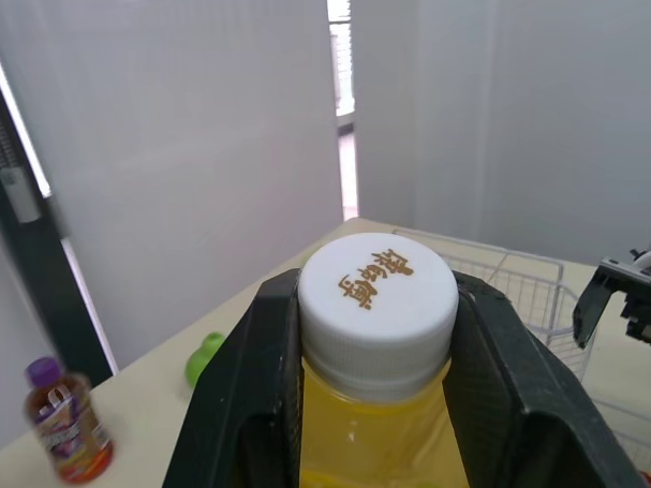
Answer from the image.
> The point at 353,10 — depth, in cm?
96.8
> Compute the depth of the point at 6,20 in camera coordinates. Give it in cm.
53.7
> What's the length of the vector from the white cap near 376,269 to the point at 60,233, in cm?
71.2
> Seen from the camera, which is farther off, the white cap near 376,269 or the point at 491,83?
point at 491,83
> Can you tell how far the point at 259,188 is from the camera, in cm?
91.7
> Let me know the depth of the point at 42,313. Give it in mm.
660
